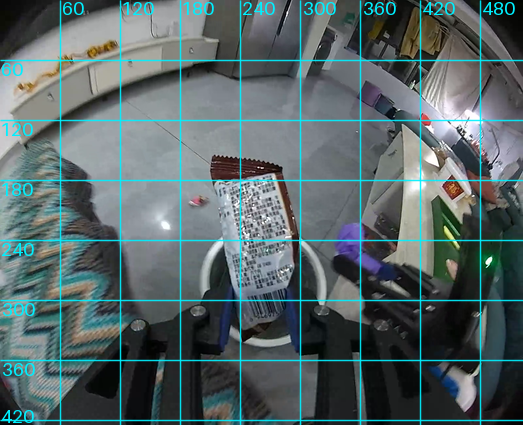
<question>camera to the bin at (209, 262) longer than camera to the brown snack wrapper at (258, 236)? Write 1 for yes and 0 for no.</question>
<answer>1</answer>
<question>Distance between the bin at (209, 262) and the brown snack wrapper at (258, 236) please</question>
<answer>Just about 10.9 inches.</answer>
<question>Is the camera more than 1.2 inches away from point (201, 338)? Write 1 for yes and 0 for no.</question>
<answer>1</answer>
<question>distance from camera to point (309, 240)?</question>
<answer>29.9 inches or so.</answer>
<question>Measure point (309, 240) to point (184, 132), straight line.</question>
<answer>About 32.4 inches.</answer>
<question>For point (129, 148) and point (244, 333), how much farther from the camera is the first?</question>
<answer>Depth difference is 27.3 inches.</answer>
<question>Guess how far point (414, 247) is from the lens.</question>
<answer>12.1 inches or so.</answer>
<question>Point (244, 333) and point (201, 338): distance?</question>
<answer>About 1.8 inches, straight-line.</answer>
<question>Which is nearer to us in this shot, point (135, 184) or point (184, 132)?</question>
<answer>Pretty sure it's point (135, 184).</answer>
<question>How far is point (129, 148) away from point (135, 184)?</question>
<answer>Somewhere around 10.6 inches.</answer>
